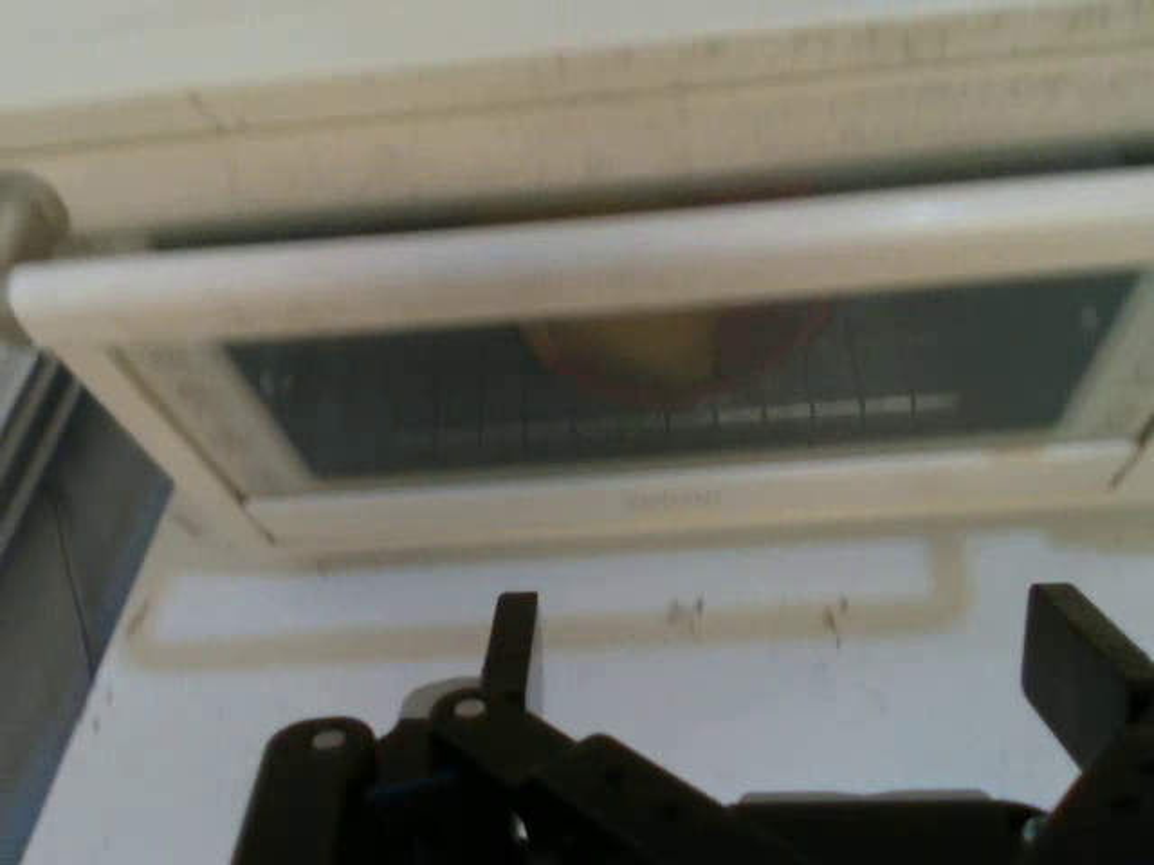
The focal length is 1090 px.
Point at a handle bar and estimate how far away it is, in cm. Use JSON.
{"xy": [579, 262], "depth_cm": 27.6}
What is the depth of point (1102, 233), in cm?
28.7
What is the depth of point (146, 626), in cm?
55.9
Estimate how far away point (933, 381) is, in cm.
42.0
